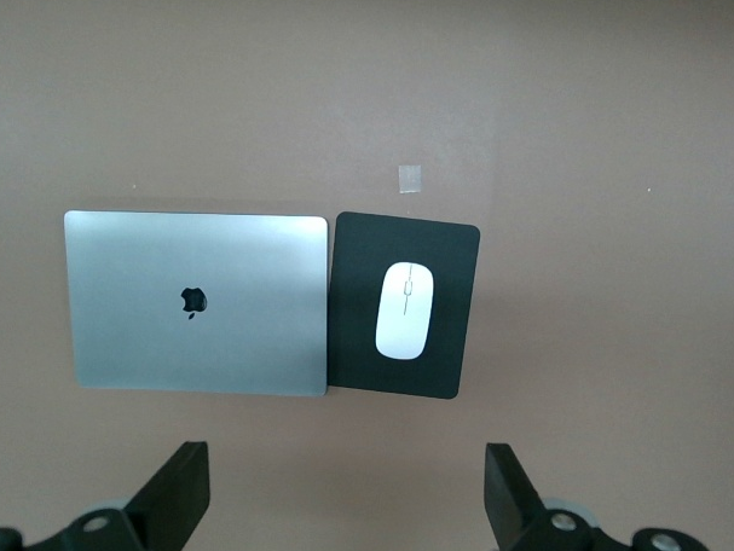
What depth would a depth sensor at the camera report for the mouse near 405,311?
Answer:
0.541m.
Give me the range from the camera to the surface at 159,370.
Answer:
0.563m.
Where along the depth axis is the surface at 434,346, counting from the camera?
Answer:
0.547m.
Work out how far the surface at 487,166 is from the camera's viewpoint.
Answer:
0.515m.
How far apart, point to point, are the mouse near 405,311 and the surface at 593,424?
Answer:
0.266m.
